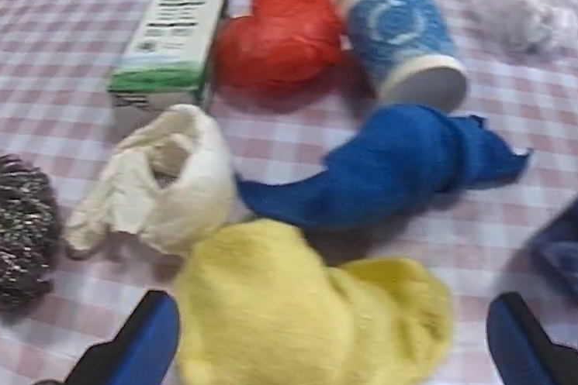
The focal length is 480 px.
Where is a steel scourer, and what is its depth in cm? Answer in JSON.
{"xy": [12, 235], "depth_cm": 18.3}
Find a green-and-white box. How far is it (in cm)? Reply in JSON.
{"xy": [171, 41], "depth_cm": 27.3}
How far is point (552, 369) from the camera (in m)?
0.08
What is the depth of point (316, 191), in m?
0.19
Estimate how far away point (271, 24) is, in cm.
27.3
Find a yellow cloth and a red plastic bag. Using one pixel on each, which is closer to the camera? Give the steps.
Yellow cloth: at (311, 335), depth ≈ 15.7 cm
Red plastic bag: at (284, 41), depth ≈ 26.9 cm
Depths: 15.7 < 26.9
Closer: yellow cloth
